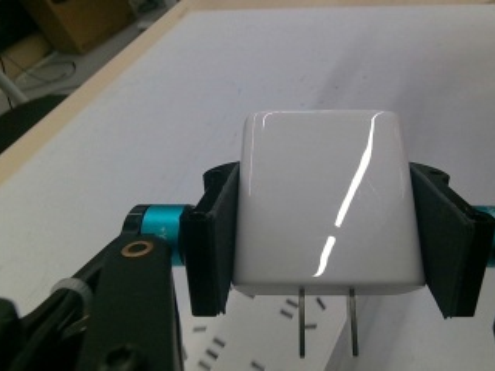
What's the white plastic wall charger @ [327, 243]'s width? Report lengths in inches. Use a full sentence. The width of the white plastic wall charger @ [327, 243] is 1.9 inches.
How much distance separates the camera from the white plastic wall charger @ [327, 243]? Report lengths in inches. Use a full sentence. The white plastic wall charger @ [327, 243] appears at a camera distance of 3.6 inches.
